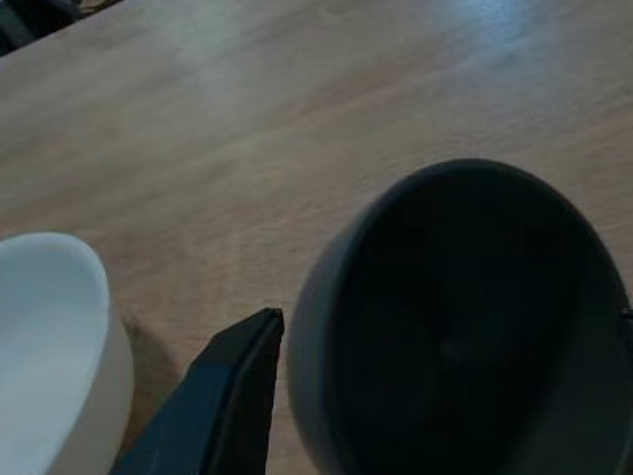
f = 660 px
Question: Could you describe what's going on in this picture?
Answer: A dark, rounded container and a white one sit on a surface with a wood-grain look, seen from above. Part of a dark gripper finger reaches in from the bottom edge between them. The light is fairly dim, and the inside of the dark container is hard to make out.

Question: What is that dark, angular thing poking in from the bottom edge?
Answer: It looks like a finger of the gripper that the camera is mounted on.

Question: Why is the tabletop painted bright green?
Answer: It isn't green; the surface is a brownish wood-grain color.

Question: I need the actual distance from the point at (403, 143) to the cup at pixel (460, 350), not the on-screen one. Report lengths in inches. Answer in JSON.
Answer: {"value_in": 4.6}

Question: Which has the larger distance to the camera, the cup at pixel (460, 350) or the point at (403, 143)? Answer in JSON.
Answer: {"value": "point at (403, 143)"}

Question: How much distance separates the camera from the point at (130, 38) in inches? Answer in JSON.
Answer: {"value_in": 18.3}

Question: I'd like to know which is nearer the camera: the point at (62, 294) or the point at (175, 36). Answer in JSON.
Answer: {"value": "point at (62, 294)"}

